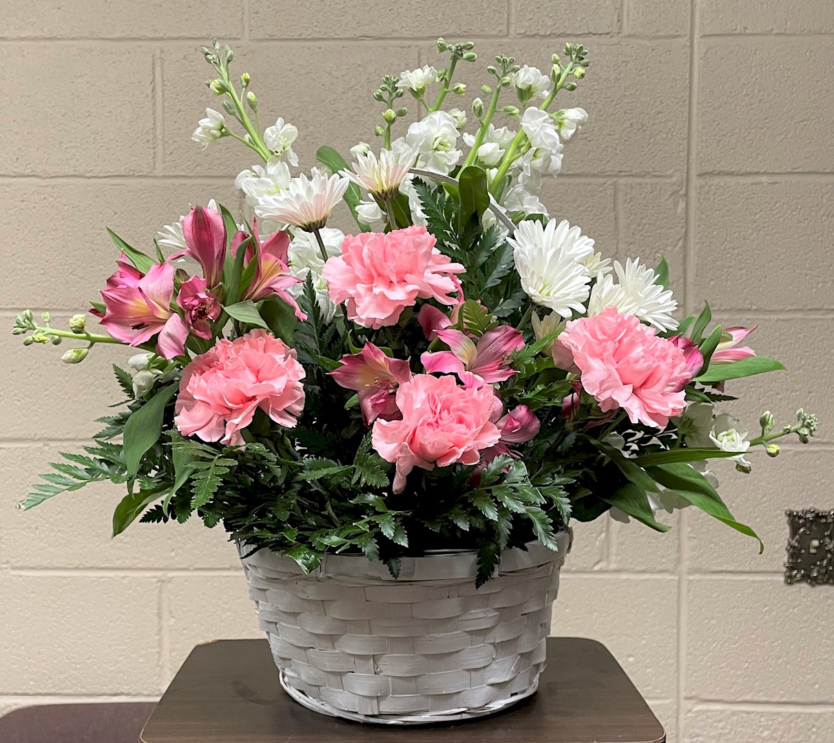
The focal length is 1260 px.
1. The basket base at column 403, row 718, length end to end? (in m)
About 0.164 meters
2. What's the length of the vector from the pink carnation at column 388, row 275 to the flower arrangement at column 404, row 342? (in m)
About 0.071 meters
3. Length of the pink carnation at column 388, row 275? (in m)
About 0.080 meters
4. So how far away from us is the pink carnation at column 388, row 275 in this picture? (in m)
About 0.748 meters
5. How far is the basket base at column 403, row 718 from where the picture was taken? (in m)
About 0.808 meters
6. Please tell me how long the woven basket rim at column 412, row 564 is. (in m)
About 0.200 meters
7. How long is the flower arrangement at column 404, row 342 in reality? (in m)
About 0.476 meters
